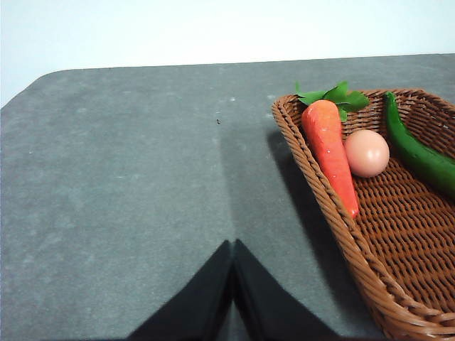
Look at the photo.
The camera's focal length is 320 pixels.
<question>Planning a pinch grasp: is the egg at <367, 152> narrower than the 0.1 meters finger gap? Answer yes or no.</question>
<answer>Yes.</answer>
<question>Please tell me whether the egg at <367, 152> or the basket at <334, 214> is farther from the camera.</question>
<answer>egg</answer>
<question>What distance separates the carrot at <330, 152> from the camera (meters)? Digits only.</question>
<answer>0.313</answer>
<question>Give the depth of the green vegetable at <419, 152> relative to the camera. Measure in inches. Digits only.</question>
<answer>13.1</answer>
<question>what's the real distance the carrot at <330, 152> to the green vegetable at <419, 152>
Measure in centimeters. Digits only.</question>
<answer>9.8</answer>
